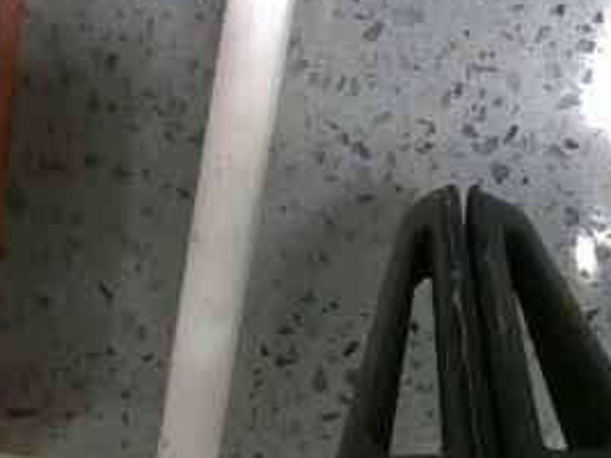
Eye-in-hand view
Query: What depth does the camera see pixel (236, 97) at? Round it. Tell me briefly.
Result: Pixel (236, 97) has a depth from the camera of 12 centimetres.
Query: In three-dimensional space, how far apart are the handle seen at (232, 184) and pixel (287, 227)? Round it. Tell me briefly.
Result: A string stretched from the handle seen at (232, 184) to pixel (287, 227) would measure 3 centimetres.
Query: Is pixel (481, 58) farther from the camera than the handle seen at (232, 184), or is it the other way around? Tell me briefly.
Result: Of pixel (481, 58) and the handle seen at (232, 184), the one sitting further away is pixel (481, 58).
